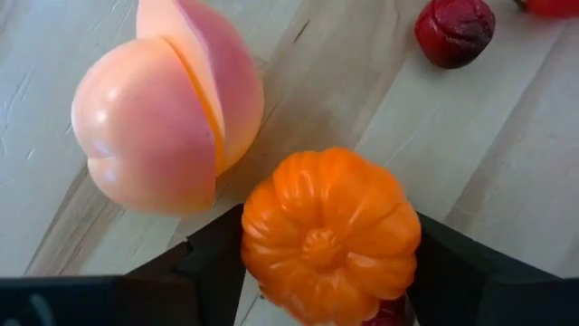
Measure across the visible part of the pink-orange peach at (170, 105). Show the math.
Real size ≈ 5.6 cm
Endpoints: (110, 198), (226, 19)
Size in the image = √((226 − 110)² + (198 − 19)²) = 213 px
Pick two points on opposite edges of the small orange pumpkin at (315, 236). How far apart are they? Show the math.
Real size ≈ 4.7 cm
Endpoints: (242, 236), (420, 236)
Size in the image = 420 − 242 = 178 px
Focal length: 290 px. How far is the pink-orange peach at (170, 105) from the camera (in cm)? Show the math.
Depth = focal length × real size / size in the image = 290 × 5.6 / 213 = 7.6 cm
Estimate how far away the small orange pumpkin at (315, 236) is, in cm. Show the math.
Depth = focal length × real size / size in the image = 290 × 4.7 / 178 = 7.7 cm
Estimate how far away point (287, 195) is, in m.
0.077
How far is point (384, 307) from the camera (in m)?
0.092
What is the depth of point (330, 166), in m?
0.078
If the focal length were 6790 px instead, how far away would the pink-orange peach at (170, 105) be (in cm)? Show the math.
Depth = focal length × real size / size in the image = 6790 × 5.6 / 213 = 178.5 cm
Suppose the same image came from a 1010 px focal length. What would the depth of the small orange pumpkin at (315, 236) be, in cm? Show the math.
Depth = focal length × real size / size in the image = 1010 × 4.7 / 178 = 26.7 cm
